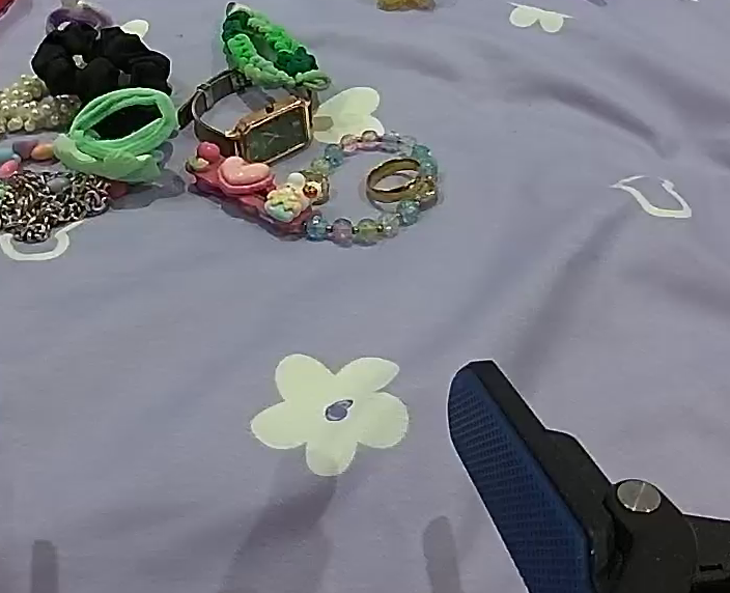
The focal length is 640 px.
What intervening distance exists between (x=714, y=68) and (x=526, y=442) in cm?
30.1

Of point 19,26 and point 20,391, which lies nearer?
point 20,391

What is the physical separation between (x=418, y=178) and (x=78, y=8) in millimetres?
222

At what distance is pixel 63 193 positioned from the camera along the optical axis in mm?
239

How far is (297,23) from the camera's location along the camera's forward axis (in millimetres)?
326

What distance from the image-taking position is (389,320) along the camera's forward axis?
202 millimetres

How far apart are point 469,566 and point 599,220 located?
0.134 metres

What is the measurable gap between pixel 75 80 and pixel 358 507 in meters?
0.222

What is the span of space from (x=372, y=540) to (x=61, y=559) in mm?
78

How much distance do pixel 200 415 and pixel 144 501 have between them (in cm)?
3.0

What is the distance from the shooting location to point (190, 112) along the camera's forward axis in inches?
10.81

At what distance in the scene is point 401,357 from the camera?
191 mm

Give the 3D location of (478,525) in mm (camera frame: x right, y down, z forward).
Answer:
(31, 59, 157)

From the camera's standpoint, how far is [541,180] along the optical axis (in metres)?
0.252

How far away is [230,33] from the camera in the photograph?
297mm

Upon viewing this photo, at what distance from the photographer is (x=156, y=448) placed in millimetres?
164

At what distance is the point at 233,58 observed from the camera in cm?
28.3

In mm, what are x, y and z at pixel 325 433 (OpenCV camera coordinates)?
(-10, 37, 171)

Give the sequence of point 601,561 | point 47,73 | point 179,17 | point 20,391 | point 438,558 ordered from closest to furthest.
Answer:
1. point 601,561
2. point 438,558
3. point 20,391
4. point 47,73
5. point 179,17

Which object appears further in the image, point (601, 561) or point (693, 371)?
point (693, 371)

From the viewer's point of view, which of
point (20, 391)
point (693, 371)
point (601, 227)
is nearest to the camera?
point (20, 391)

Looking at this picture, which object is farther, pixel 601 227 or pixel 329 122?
pixel 329 122

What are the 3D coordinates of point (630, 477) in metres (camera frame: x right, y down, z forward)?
(0.079, 0.054, 0.170)
